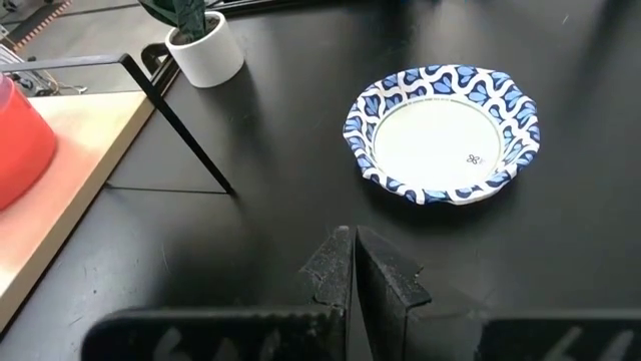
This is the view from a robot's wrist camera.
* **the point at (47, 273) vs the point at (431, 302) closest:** the point at (431, 302)
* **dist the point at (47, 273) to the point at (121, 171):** 15cm
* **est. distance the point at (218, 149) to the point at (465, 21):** 39cm
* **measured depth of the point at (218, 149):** 42cm
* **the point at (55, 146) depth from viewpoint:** 25cm
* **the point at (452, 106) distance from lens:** 36cm
